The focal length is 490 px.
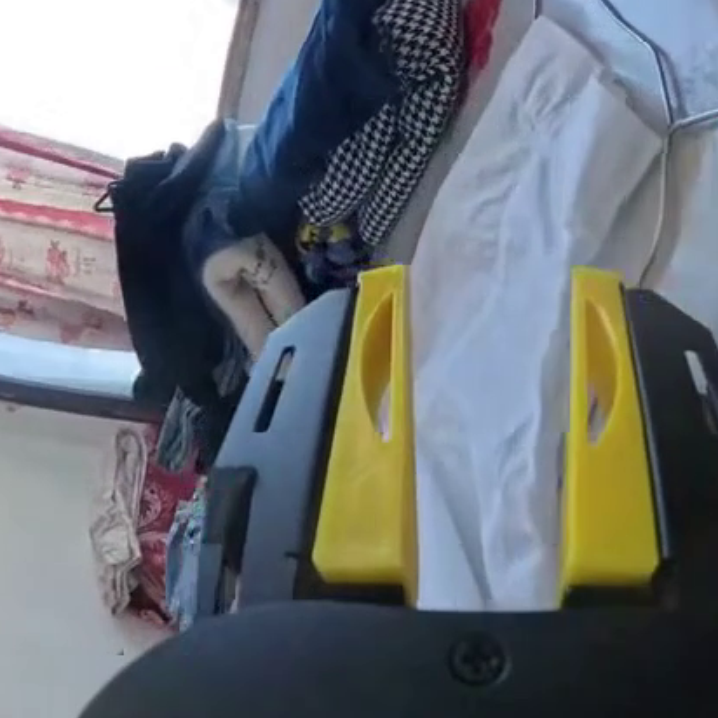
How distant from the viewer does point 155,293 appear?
72.3 centimetres

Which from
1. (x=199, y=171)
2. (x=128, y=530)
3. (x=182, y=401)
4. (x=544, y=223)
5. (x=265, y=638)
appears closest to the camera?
(x=265, y=638)

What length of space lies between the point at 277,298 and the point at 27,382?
6.362 ft

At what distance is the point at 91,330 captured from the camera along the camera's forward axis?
224.7cm

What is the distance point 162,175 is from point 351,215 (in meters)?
0.29

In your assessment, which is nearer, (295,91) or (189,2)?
(295,91)

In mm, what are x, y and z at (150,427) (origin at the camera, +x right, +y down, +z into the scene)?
(-966, 331, 2208)

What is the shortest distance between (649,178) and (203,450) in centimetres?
101.8

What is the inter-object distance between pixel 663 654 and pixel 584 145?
25.8 cm

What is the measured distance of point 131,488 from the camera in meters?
1.95

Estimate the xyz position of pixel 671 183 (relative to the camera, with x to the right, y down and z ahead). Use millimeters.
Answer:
(135, -74, 173)

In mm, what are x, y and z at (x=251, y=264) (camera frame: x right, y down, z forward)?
(-158, -133, 701)

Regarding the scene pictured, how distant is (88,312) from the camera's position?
220.5 cm

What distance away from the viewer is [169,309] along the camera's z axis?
0.74 meters

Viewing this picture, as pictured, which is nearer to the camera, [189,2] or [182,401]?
[182,401]

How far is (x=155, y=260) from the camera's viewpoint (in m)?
0.70

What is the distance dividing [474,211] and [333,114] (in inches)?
6.95

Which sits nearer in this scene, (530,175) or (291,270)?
(530,175)

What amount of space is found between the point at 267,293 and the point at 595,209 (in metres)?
0.59

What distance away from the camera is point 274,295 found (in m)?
0.76

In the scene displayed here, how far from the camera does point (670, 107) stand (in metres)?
0.17

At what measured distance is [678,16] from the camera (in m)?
0.16

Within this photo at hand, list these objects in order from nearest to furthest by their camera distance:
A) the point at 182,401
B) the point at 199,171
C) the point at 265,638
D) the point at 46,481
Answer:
the point at 265,638
the point at 199,171
the point at 182,401
the point at 46,481
